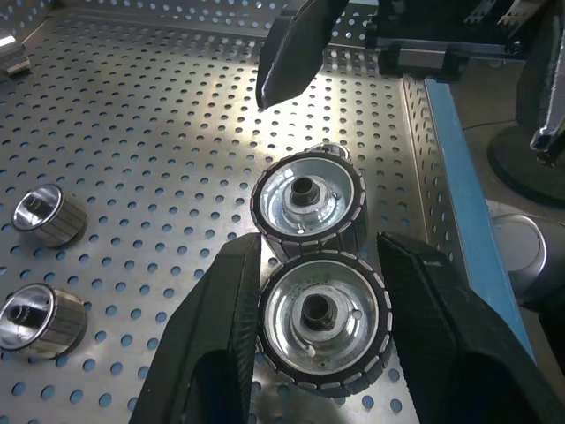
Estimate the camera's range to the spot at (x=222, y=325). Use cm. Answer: Approximately 6.7 cm.
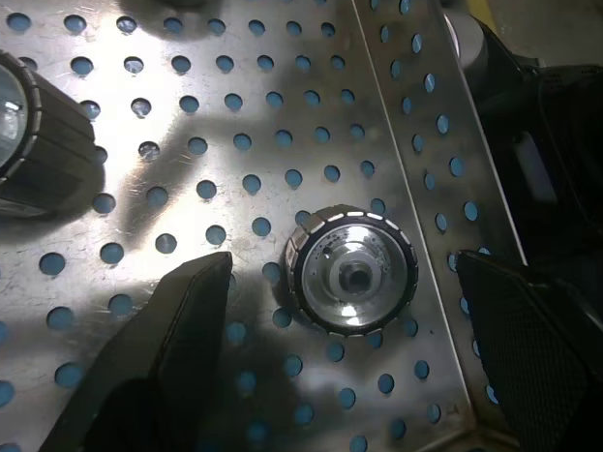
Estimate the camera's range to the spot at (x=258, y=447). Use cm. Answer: Approximately 10.9 cm.
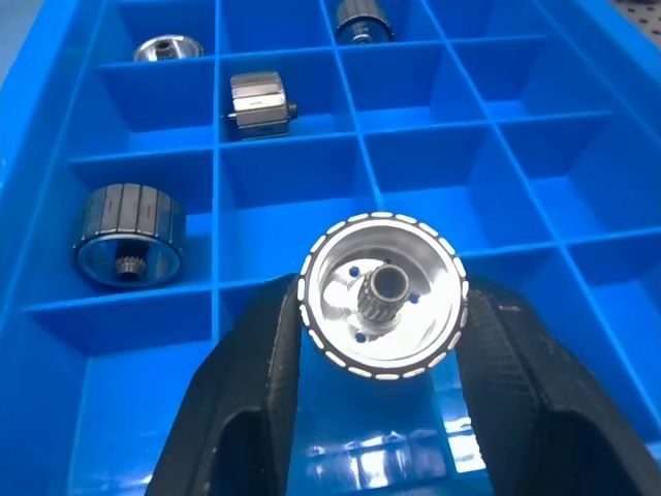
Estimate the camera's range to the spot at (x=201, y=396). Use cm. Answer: Approximately 6.4 cm.
